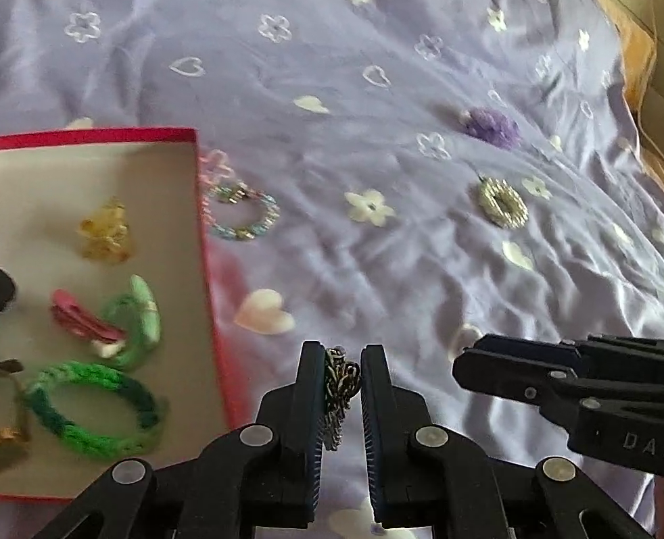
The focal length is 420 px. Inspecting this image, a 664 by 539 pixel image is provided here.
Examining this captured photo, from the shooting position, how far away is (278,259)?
0.967ft

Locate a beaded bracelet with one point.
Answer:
(243, 213)

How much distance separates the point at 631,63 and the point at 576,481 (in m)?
1.37

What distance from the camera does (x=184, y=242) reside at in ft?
0.93

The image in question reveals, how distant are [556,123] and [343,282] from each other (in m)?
0.61

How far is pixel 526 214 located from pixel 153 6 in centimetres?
48.9

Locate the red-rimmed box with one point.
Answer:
(205, 240)

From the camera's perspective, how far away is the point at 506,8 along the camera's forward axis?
1.849ft

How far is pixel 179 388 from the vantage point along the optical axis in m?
0.21

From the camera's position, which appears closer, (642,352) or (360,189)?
(642,352)

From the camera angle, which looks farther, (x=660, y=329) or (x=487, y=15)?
(x=487, y=15)

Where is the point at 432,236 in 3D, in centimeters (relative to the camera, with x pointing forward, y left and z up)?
(34.7, -8.5, 2.8)

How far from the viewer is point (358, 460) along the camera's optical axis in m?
0.20

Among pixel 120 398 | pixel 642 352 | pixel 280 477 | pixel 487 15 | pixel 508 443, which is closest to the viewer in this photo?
pixel 280 477

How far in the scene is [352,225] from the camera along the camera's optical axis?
0.33 metres

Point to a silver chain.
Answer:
(339, 393)

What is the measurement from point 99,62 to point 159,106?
0.11 metres

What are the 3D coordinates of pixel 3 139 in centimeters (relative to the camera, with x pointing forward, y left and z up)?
(26.5, 28.6, 10.8)

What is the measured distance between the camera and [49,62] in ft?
1.09

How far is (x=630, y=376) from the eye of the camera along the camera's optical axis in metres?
0.16
